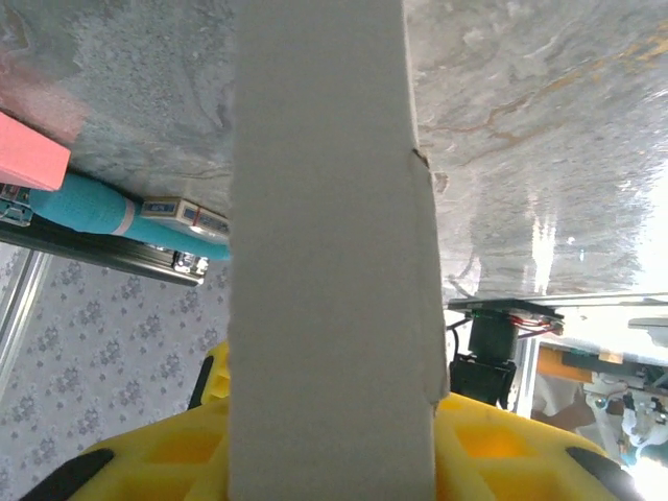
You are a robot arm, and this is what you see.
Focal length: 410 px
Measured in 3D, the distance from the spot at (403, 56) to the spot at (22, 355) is 94.5 cm.
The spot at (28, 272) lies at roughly 76.1 cm from the camera.
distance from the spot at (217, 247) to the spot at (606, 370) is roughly 105.9 cm
